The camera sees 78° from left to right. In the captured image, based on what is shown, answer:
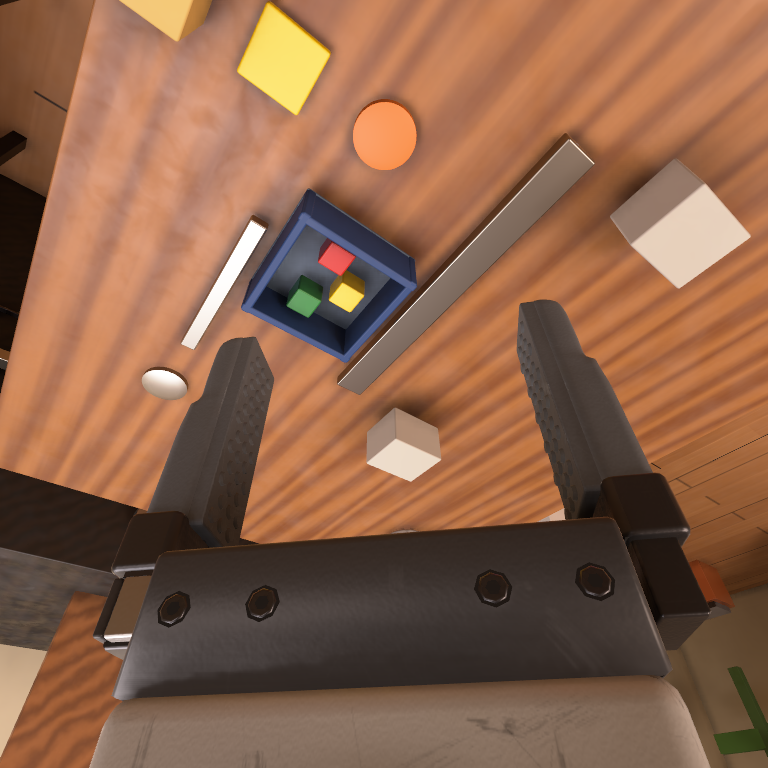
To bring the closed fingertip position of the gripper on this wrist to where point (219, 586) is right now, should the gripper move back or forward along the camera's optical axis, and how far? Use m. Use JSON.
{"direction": "back", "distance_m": 0.062}

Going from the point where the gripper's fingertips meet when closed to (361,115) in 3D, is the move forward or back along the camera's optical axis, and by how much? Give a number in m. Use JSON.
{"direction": "forward", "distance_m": 0.233}

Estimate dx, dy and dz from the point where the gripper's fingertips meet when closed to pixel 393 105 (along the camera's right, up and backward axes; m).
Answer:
(0.006, 0.199, -0.228)

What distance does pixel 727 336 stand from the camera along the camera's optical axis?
1.751 ft

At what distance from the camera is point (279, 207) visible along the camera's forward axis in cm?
42.3

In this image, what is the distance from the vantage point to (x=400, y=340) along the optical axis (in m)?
0.516

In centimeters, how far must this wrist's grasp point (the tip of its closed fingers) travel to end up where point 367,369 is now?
41.7

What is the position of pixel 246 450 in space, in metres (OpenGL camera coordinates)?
(-0.032, -0.016, -0.111)

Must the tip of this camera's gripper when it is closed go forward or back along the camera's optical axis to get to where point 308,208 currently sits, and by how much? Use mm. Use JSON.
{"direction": "forward", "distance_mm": 257}

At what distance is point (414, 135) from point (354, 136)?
0.155 ft

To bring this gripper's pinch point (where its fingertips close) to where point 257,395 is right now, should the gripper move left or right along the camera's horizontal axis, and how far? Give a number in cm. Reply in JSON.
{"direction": "left", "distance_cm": 3.4}

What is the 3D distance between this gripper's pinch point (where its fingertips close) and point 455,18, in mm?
315

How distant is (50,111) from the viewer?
1.071 meters

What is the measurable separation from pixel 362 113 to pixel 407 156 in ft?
0.155

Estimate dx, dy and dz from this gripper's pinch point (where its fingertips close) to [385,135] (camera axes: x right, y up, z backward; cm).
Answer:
(0.0, 18.3, -24.2)

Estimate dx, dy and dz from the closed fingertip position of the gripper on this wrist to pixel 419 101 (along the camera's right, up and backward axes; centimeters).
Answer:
(2.6, 20.5, -23.4)

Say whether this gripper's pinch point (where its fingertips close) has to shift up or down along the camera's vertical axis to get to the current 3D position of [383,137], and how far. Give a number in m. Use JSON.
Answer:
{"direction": "up", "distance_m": 0.182}

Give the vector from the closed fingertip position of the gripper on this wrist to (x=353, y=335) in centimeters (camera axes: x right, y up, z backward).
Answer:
(-3.3, 3.9, -36.1)

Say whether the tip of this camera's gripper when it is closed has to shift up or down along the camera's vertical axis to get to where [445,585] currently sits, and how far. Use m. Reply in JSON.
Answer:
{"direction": "down", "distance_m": 0.038}

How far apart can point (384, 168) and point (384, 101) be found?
4.9cm
